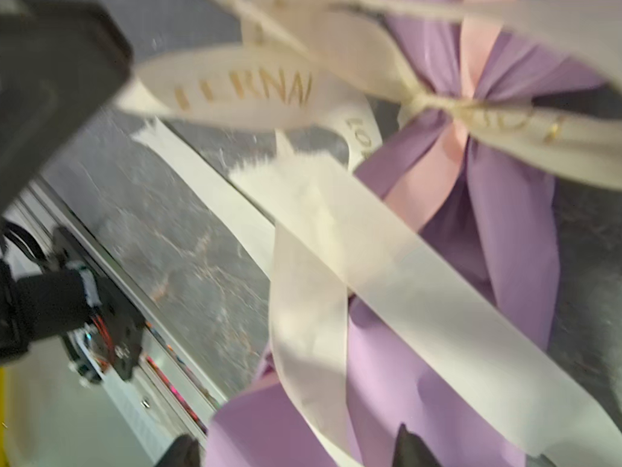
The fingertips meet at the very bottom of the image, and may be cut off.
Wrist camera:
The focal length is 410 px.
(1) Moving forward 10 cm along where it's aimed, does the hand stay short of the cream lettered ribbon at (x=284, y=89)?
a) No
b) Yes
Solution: a
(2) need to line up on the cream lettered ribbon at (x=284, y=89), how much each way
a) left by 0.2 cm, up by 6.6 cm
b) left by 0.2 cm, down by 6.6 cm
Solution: a
